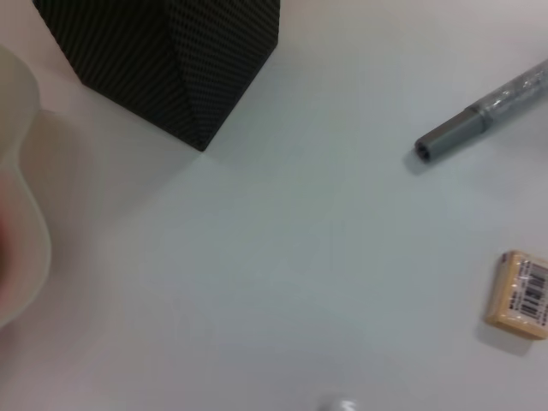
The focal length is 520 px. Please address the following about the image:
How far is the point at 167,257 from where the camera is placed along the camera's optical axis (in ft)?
0.761

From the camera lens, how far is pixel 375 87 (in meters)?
0.260

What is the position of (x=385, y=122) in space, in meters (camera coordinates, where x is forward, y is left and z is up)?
(0.254, -0.057, 0.042)

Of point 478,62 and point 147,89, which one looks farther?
point 478,62

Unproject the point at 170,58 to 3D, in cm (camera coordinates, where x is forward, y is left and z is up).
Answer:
(17.6, 3.3, 5.0)

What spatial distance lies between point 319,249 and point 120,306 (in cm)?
9.0

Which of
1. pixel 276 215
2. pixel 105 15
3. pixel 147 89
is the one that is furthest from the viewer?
pixel 276 215

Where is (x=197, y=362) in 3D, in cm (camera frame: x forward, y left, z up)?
(21.9, 3.0, -6.5)

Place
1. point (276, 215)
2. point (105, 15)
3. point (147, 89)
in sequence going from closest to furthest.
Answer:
point (105, 15), point (147, 89), point (276, 215)

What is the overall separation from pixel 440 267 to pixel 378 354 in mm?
48

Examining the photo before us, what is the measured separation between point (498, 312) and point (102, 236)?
173mm

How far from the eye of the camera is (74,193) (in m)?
0.240

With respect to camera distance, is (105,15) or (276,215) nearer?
(105,15)

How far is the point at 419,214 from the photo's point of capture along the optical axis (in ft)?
0.790

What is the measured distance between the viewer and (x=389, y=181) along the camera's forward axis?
245 millimetres

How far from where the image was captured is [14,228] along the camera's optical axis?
19.6 cm

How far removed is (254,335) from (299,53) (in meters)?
0.141

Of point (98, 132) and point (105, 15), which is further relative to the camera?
point (98, 132)

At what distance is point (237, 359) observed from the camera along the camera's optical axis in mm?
220

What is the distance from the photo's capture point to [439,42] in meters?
0.268

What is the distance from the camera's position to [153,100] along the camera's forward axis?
0.221m

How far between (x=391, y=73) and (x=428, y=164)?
5.1cm

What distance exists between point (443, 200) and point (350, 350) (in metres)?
0.082
